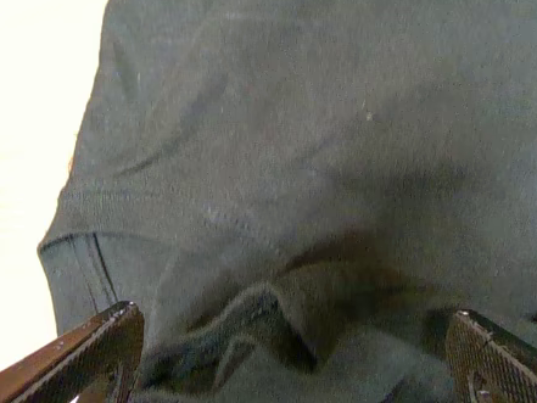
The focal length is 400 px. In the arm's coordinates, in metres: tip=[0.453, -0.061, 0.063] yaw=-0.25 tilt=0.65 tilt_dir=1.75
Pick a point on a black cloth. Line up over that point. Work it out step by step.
Black cloth: at (382, 145)
Going straight down, the gripper lands at: (341, 293)
Offset right in the picture ≈ 0.015 m
Offset up in the picture ≈ 0.059 m
Picture right, in the arm's axes = (cos(yaw), sin(yaw)) = (cos(-0.25), sin(-0.25)) = (0.969, -0.247)
Picture up, in the arm's axes = (-sin(yaw), cos(yaw)) = (0.247, 0.969)
Move = offset right × picture right + offset up × picture up = 0.015 × (0.969, -0.247) + 0.059 × (0.247, 0.969) = (0.029, 0.053) m
New position = tip + move = (0.453, -0.061) + (0.029, 0.053) = (0.482, -0.008) m
Length of the move = √(0.029² + 0.053²) = 0.060 m
Lined up before moving (within 0.02 m)? 0.060 ≥ 0.02, so no
